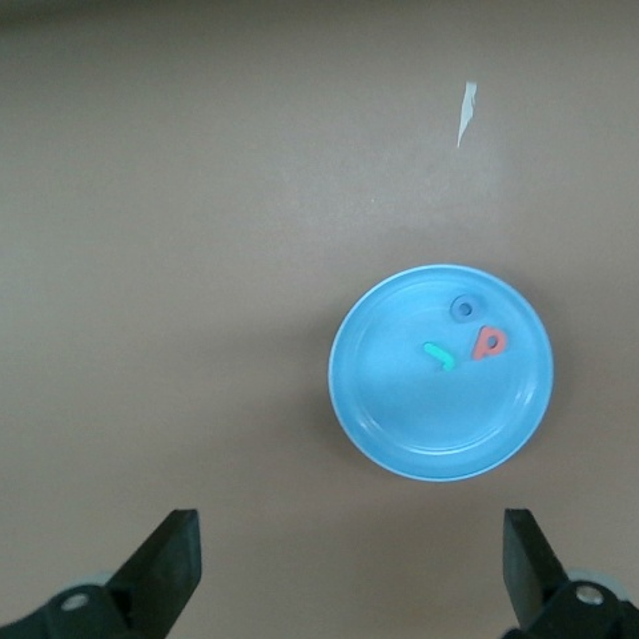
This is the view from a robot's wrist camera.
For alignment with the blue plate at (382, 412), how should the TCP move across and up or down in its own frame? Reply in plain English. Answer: It's 0.007 m right and 0.044 m down.
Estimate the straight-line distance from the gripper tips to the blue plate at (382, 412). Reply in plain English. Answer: Estimated at 0.309 m.
